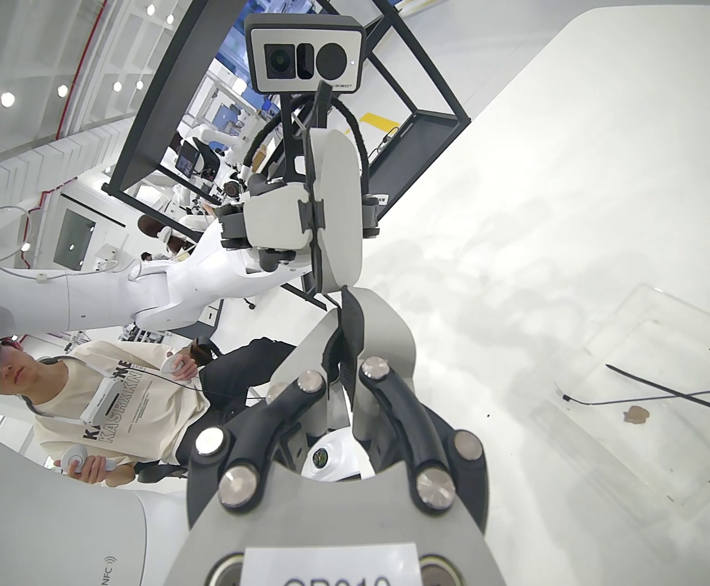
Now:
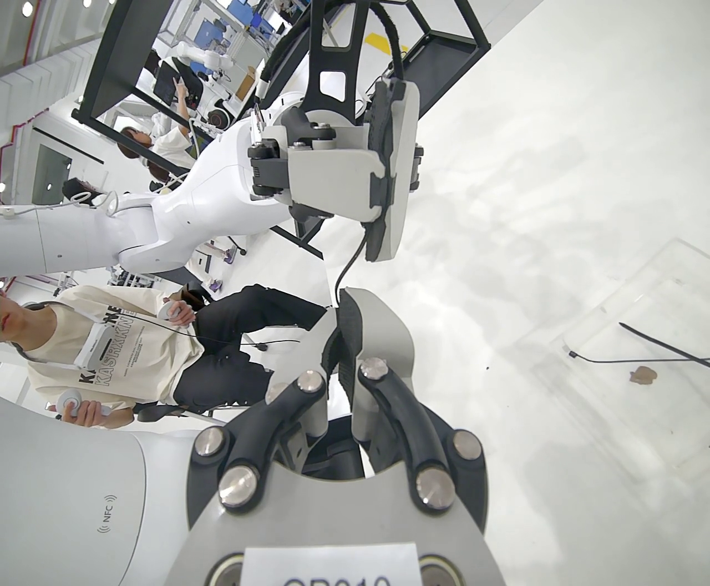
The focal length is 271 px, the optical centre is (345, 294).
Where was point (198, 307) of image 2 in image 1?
[206, 361]
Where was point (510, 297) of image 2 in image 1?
[503, 344]
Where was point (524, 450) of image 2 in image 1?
[529, 500]
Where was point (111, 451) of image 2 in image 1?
[113, 509]
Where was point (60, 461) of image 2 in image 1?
[64, 516]
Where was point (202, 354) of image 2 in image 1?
[208, 410]
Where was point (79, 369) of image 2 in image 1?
[84, 424]
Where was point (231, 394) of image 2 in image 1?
hidden
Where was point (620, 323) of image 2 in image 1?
[607, 365]
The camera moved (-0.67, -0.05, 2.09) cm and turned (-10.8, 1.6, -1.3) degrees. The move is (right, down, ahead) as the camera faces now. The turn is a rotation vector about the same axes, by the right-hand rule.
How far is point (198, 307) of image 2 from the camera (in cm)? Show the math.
In image 1: (206, 361)
Lens distortion: small
With the camera's turn undone = (206, 361) rotated by (10.8, -1.6, 1.3) degrees = (199, 306)
Shift in x = 199 − 198 = 1 px, too small to triangulate
Depth ≈ 98.9 cm
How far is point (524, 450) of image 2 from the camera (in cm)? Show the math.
In image 1: (529, 500)
Lens distortion: too large to triangulate
Depth ≈ 18.5 cm
